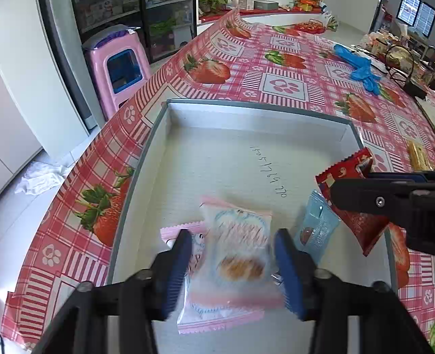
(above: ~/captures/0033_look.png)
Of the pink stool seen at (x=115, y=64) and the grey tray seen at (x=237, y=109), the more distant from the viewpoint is the pink stool.
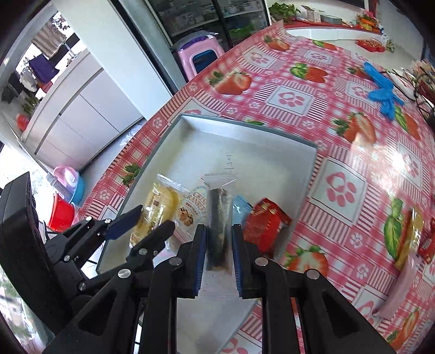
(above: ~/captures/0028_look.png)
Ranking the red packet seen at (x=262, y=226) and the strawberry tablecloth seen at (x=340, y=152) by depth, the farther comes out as the strawberry tablecloth.
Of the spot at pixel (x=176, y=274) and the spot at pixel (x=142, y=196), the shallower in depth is the spot at pixel (x=176, y=274).
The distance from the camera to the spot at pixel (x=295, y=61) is 0.306 metres.
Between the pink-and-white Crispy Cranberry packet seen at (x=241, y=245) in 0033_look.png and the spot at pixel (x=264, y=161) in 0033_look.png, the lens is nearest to the pink-and-white Crispy Cranberry packet seen at (x=241, y=245) in 0033_look.png.
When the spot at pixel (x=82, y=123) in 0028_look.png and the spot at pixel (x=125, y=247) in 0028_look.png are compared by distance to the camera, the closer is the spot at pixel (x=125, y=247) in 0028_look.png.
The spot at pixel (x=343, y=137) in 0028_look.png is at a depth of 0.191 metres.
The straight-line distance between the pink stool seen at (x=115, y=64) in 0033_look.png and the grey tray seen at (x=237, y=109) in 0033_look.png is 1.086 metres.
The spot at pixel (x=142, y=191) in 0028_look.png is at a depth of 0.229 metres.
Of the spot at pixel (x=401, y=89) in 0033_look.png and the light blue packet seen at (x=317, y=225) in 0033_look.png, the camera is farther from the spot at pixel (x=401, y=89) in 0033_look.png.
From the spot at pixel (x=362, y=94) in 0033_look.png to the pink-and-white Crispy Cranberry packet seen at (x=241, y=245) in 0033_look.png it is 0.372 metres.
